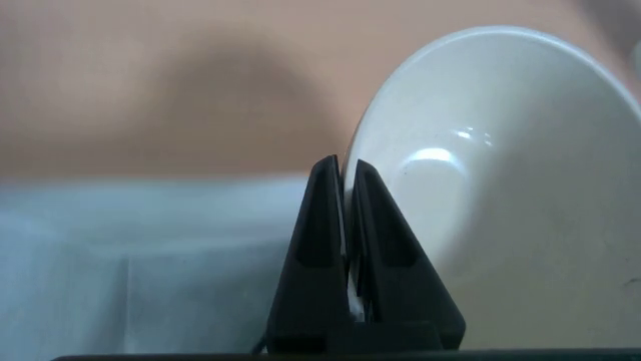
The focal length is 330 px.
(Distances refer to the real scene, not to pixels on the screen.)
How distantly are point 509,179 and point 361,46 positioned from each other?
0.15 metres

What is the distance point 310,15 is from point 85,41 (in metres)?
0.15

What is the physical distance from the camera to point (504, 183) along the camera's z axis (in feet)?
0.55

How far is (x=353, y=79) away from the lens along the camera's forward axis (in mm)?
251

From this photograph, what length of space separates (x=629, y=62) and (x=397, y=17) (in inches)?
13.15

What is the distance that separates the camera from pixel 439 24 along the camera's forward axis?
29.8 cm

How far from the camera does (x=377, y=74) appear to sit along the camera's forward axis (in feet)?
0.85

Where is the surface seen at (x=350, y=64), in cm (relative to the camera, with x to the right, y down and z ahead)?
(2.4, -9.3, 25.2)

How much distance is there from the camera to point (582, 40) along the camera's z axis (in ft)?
1.23

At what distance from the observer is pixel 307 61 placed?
0.24m

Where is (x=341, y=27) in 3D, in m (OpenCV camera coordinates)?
(0.017, -0.125, 0.257)

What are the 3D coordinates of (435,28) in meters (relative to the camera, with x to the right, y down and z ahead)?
(0.105, -0.142, 0.293)

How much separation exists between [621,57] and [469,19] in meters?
0.24

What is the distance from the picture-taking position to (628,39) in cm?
41.5

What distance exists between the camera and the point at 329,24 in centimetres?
25.4

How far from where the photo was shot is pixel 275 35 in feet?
0.77
